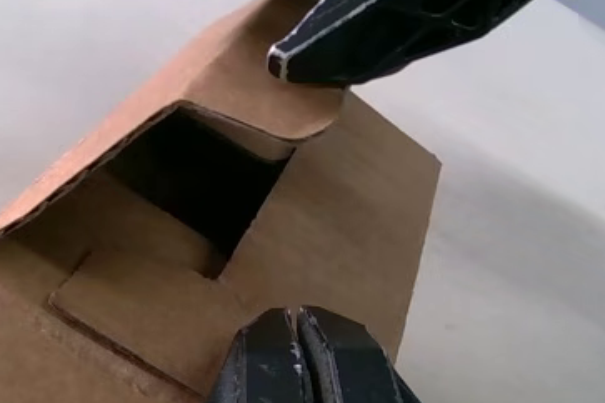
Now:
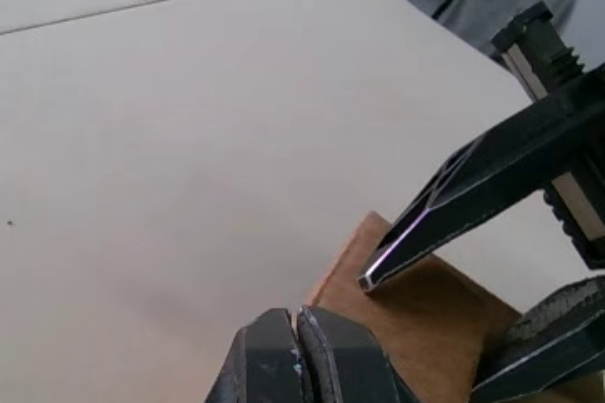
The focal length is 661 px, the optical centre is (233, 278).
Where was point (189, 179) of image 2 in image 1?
[73, 44]
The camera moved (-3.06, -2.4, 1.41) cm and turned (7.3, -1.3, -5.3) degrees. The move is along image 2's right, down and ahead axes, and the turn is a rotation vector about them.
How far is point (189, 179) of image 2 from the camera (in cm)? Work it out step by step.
In image 1: (73, 44)
Lens distortion: small
Corrected for the turn = (73, 44) rotated by (-7.3, 1.3, 5.3) degrees = (112, 124)
Shift in x = 112 - 189 = -77 px
Pixels from centre = 112 - 233 = -121 px
Depth = (focal length × move right - pixels from centre × move ahead) / shift = (661 × (-3.06) - (-121) × 1.41) / (-77) = (-2022.66 - (-170.61)) / (-77) = -1852.05 / (-77) = 24.1 cm
